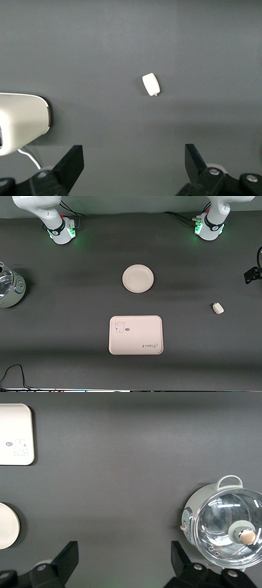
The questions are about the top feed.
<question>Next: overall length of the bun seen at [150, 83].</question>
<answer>~0.066 m</answer>
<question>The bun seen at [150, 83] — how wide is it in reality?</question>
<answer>~0.038 m</answer>
